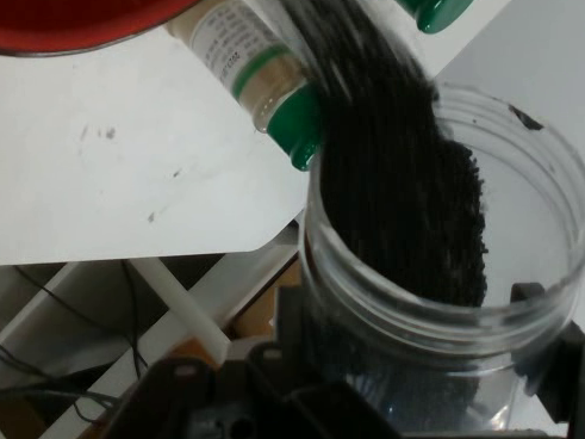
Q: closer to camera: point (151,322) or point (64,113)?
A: point (64,113)
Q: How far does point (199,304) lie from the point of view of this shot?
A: 118.4 centimetres
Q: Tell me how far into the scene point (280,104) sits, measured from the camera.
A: 31.5 centimetres
